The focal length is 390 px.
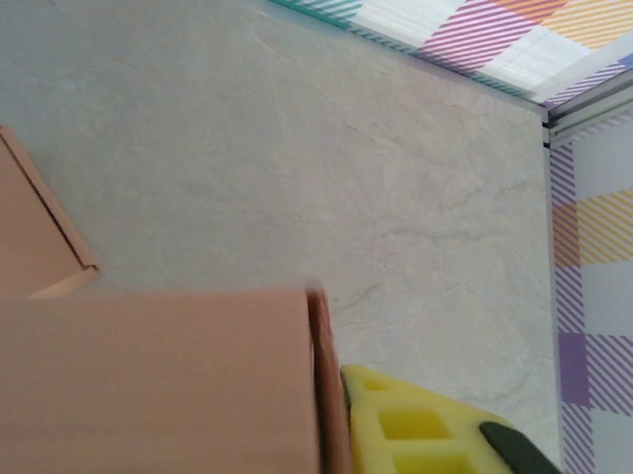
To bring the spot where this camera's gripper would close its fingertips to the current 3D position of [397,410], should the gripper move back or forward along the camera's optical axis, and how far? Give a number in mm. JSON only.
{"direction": "back", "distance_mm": 23}

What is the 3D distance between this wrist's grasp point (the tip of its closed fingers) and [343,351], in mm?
255

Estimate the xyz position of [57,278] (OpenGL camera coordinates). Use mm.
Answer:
(-151, -24, -230)

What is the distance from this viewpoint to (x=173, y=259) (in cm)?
29.7

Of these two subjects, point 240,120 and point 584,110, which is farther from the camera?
point 584,110

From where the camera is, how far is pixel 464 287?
15.93 inches

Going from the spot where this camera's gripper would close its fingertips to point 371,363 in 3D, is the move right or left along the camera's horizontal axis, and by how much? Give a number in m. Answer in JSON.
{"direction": "right", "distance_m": 0.052}

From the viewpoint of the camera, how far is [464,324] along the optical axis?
39.7 cm

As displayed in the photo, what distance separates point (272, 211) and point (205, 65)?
0.139m

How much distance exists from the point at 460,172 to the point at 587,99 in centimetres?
23.4

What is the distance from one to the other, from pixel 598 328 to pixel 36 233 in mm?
587

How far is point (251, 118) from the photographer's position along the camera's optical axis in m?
0.341

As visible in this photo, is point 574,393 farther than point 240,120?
Yes

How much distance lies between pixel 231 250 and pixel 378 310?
14.5 cm

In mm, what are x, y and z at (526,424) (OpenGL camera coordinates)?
(227, -197, -408)

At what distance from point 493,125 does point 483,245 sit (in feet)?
0.495

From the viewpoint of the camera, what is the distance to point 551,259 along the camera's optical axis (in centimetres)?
46.5

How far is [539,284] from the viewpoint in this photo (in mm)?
450

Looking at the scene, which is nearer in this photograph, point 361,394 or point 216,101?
point 361,394

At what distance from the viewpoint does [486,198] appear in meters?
0.438

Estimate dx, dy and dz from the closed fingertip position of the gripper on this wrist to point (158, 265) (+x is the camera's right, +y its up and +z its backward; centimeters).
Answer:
(-11.7, 1.5, -19.9)

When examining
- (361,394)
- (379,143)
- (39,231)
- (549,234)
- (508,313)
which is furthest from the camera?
(549,234)

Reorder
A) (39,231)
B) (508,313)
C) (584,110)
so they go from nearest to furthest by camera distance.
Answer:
(39,231) → (508,313) → (584,110)

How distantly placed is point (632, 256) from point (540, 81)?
240mm

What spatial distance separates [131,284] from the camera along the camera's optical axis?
0.926ft

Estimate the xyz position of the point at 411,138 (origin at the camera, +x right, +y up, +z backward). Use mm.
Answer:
(106, 105, -409)

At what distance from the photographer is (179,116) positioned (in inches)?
12.47
